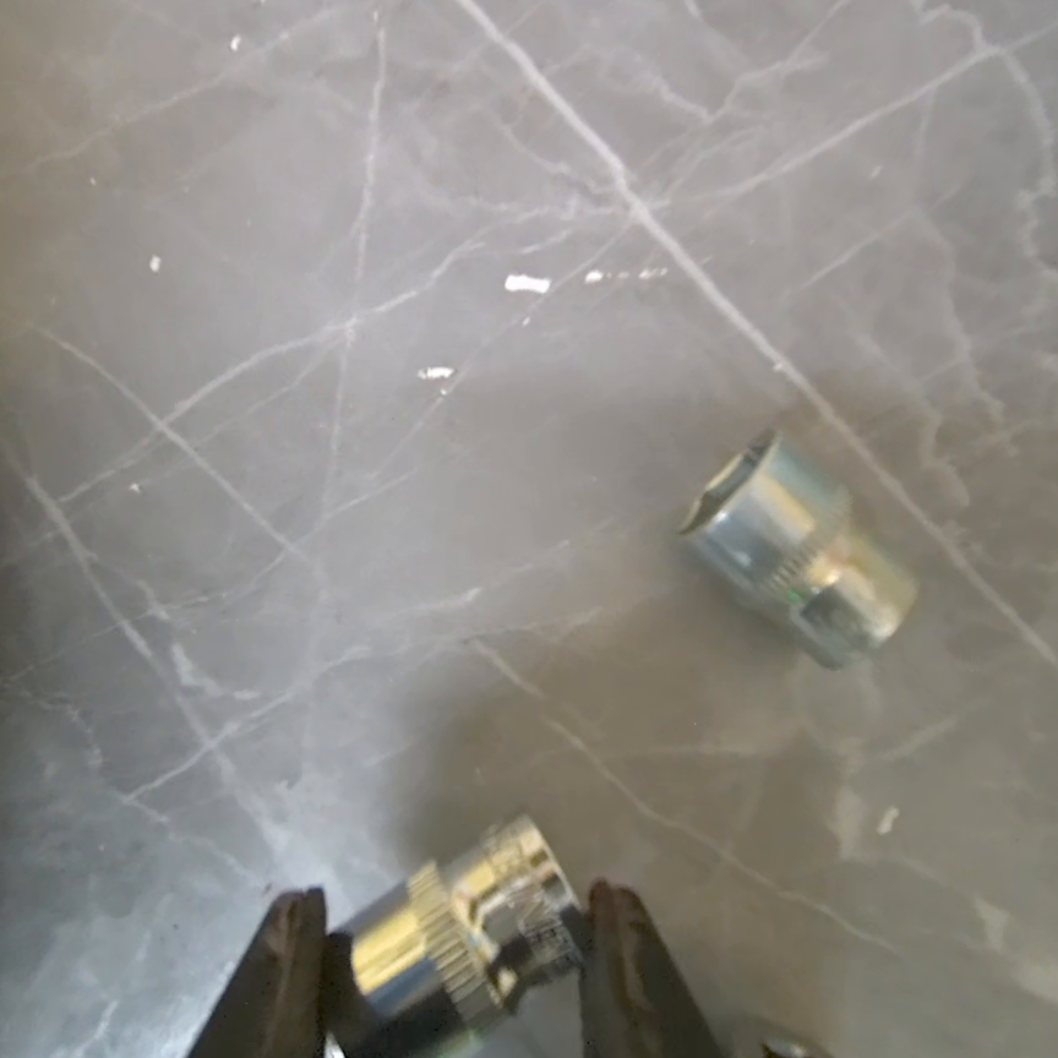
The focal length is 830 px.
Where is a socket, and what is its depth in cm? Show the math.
Pixel: (445, 949)
Edge pixels: (334, 1041), (561, 869)
Apparent size = sqrt((561 - 334)^2 + (1041 - 869)^2) = 285 px
Actual size ≈ 2.9 cm
Distance = focal length * actual size / apparent size = 830 * 2.9 / 285 = 8.4 cm
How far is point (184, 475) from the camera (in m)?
0.124
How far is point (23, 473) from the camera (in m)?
0.129
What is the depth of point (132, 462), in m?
0.126
